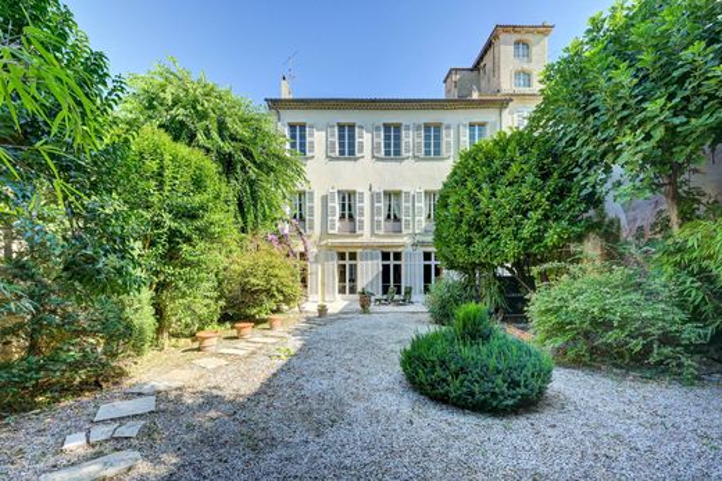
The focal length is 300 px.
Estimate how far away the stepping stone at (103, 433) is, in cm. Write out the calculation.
Edges: (89, 432), (118, 425)
Real span ≈ 26.0 cm
Span in pixels = √((118 − 89)² + (432 − 425)²) = 30 px
Distance from the camera = focal length × real span / span in pixels = 300 × 26.0 / 30 = 260.0 cm
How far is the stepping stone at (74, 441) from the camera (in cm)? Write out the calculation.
Edges: (62, 445), (87, 438)
Real span ≈ 20.4 cm
Span in pixels = √((87 − 62)² + (445 − 438)²) = 26 px
Distance from the camera = focal length × real span / span in pixels = 300 × 20.4 / 26 = 235.4 cm
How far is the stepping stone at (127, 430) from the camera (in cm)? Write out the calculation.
Edges: (112, 436), (145, 421)
Real span ≈ 31.2 cm
Span in pixels = √((145 − 112)² + (436 − 421)²) = 36 px
Distance from the camera = focal length × real span / span in pixels = 300 × 31.2 / 36 = 260.0 cm
